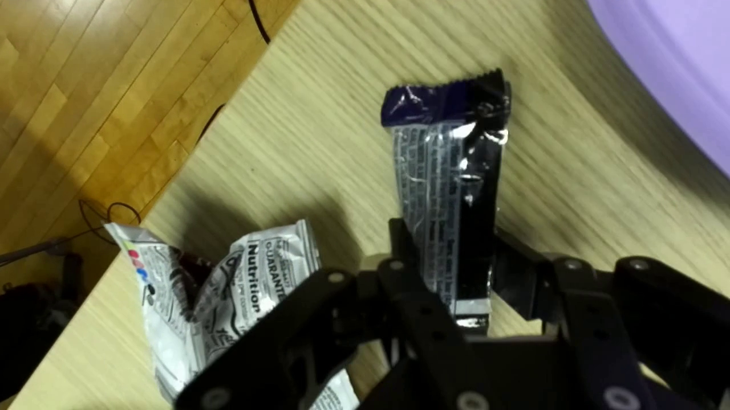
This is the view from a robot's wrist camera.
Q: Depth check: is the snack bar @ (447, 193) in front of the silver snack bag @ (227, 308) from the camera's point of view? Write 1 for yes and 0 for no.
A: 1
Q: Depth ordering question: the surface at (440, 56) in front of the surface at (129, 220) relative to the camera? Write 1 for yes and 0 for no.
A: 1
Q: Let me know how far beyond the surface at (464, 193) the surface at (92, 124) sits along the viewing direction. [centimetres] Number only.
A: 99.8
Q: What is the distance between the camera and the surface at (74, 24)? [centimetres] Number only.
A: 107.1
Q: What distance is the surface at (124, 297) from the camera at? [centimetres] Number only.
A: 23.2
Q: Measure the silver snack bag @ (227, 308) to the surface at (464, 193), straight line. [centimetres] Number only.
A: 10.8
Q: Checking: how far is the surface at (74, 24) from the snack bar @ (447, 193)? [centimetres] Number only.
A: 129.2
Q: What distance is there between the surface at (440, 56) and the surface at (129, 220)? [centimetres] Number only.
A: 126.5
